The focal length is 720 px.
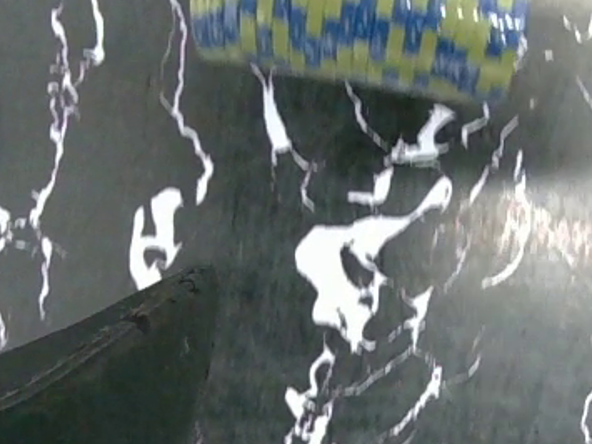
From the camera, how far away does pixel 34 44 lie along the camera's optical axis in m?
0.197

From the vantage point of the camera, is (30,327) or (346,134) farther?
(30,327)

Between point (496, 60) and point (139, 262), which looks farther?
point (139, 262)

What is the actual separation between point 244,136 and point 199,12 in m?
0.052

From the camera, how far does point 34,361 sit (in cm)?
10.2

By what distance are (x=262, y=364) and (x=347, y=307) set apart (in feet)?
0.106

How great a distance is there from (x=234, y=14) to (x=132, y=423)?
0.078m

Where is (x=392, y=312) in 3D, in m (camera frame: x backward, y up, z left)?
(-0.208, -0.026, -0.029)

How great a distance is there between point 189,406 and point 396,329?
84mm

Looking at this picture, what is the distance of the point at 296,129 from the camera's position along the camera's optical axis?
193mm

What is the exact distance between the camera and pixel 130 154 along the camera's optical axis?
20.4 cm

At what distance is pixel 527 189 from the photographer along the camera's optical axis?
0.614 feet

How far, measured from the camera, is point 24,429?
8.9cm

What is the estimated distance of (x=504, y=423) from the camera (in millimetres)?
216

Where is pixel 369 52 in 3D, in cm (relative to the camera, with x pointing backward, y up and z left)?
(-14.6, 3.4, -1.5)

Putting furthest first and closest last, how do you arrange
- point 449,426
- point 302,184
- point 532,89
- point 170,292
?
point 449,426 > point 302,184 > point 532,89 > point 170,292

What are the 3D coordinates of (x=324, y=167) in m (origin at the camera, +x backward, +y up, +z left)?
(-0.195, 0.015, -0.008)

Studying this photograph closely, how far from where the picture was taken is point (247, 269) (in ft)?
0.692

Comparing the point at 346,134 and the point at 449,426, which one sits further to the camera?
the point at 449,426

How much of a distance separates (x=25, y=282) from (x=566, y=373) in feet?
0.523

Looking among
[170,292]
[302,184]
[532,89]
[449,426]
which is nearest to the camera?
[170,292]

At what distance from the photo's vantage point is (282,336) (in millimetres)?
217

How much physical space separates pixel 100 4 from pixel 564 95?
119 millimetres
